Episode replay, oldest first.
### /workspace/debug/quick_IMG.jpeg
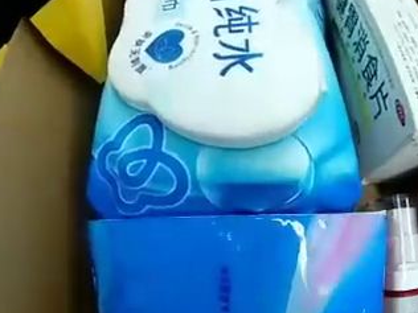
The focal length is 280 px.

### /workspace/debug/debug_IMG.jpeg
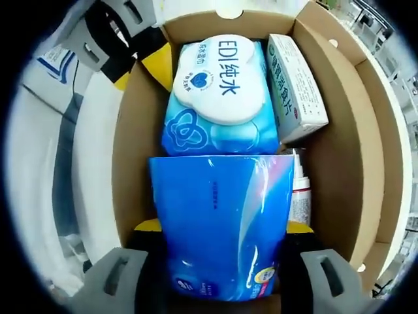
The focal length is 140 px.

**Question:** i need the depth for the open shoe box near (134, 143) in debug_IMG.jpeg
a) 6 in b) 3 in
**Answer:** b

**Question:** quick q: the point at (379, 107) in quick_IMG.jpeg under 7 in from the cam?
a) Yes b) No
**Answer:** a

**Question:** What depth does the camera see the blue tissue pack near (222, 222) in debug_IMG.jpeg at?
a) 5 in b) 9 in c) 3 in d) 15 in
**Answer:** c

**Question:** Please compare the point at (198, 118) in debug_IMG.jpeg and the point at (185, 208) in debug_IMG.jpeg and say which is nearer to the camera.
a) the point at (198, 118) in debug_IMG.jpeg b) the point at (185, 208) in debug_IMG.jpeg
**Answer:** b

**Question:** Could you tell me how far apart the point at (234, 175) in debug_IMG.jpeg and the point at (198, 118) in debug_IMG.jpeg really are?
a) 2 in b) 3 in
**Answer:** a

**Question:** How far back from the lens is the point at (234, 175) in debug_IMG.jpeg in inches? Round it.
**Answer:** 3 in

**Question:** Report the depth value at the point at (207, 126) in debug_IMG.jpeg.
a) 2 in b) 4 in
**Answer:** b

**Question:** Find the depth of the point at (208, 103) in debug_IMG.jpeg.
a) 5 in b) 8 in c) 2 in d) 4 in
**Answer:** d

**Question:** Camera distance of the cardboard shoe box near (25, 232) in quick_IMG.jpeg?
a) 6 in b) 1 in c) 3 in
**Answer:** c

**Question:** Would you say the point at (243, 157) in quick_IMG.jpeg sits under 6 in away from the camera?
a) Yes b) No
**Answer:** a

